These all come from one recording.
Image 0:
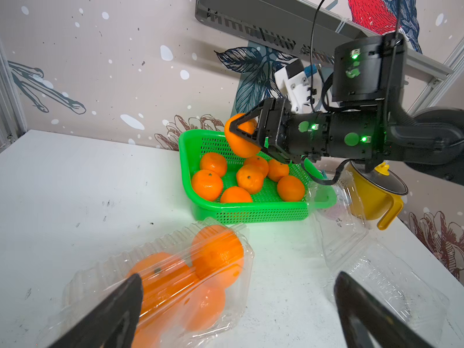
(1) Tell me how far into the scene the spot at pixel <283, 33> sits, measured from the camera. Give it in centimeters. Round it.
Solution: 36 cm
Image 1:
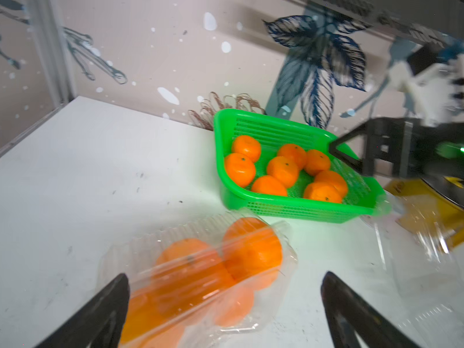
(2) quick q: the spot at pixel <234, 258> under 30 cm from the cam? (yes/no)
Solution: yes
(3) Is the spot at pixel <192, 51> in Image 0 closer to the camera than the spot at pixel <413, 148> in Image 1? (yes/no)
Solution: no
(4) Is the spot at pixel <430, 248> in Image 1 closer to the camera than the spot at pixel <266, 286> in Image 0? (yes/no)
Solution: no
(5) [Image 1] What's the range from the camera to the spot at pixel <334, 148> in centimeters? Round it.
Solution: 30 cm
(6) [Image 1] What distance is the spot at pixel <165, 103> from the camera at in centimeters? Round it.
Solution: 56 cm
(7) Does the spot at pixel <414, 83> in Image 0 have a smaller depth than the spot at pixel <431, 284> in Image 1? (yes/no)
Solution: no
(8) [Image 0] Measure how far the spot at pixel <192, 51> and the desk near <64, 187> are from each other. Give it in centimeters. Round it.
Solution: 41 cm
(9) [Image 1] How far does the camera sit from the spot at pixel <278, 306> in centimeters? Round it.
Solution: 31 cm
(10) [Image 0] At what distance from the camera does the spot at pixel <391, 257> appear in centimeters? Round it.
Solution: 51 cm
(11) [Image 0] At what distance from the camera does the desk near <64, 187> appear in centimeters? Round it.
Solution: 41 cm
